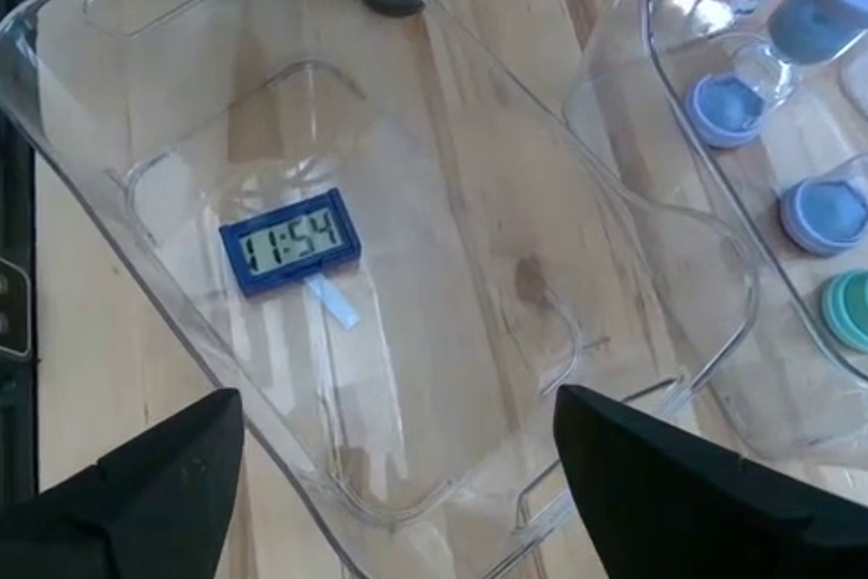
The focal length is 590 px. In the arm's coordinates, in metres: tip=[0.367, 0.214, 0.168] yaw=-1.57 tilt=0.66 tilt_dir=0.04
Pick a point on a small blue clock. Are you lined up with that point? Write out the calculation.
Small blue clock: pixel (290, 245)
Going straight down, the gripper lands at: (389, 458)
Gap right in the picture: about -0.048 m
Gap up in the picture: about 0.100 m
Picture right, in the arm's axes = (cos(yaw), sin(yaw)) = (cos(-1.57), sin(-1.57)) = (0.001, -1.000)
Picture up, in the arm's axes = (-sin(yaw), cos(yaw)) = (1.000, 0.001)
Move = gap right * picture right + gap up * picture up = -0.048 * (0.001, -1.000) + 0.100 * (1.000, 0.001) = (0.100, 0.048) m
Goal = tip + move = (0.367, 0.214) + (0.100, 0.048) = (0.467, 0.262) m
Distance to move = sqrt(0.100^2 + 0.048^2) = 0.111 m
Lined up (within 0.02 m)? 0.111 >= 0.02, so no
